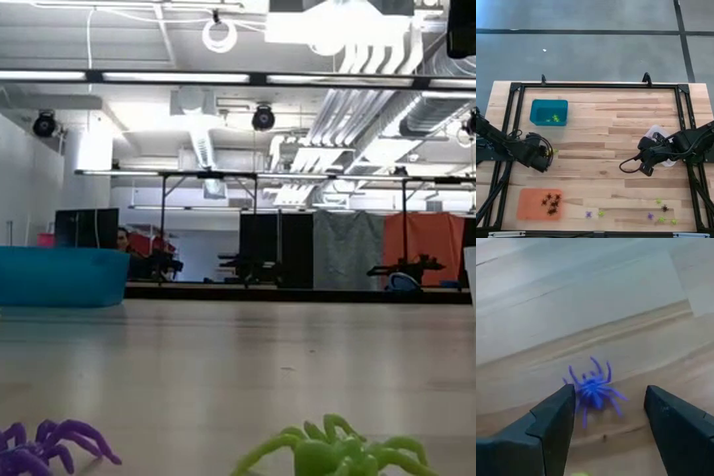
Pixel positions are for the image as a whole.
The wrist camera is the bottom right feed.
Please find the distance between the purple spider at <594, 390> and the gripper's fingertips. 1.1 cm.
